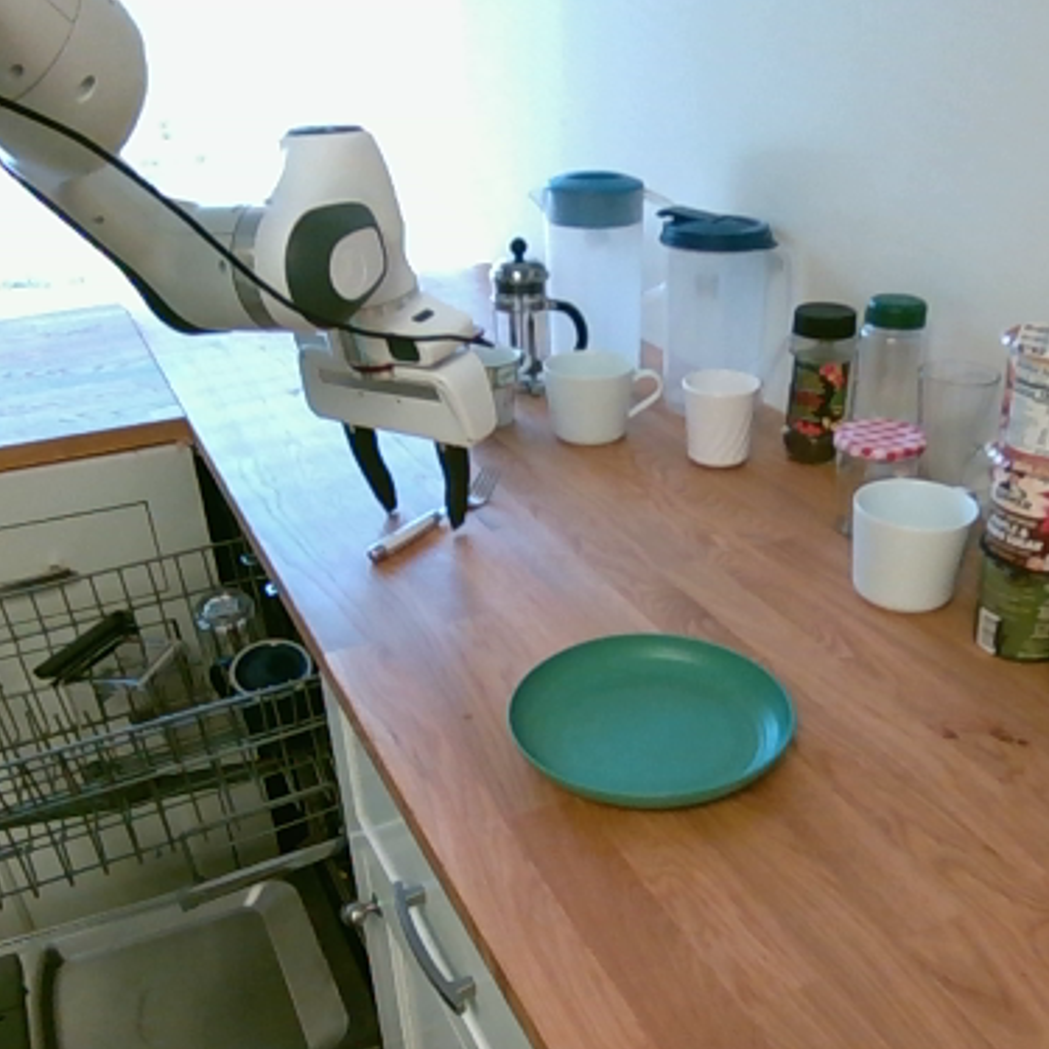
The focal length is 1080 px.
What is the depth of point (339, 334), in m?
0.895
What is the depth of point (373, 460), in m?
1.026
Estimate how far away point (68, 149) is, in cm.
60.3
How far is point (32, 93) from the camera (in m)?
0.562
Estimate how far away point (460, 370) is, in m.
0.899
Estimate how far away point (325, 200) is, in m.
0.794
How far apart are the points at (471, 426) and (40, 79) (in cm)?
41.0
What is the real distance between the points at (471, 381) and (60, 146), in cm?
36.4
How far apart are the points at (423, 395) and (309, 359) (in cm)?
13.2
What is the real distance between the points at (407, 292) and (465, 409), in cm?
10.7
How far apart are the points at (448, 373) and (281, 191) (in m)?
0.182
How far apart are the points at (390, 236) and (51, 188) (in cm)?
25.8
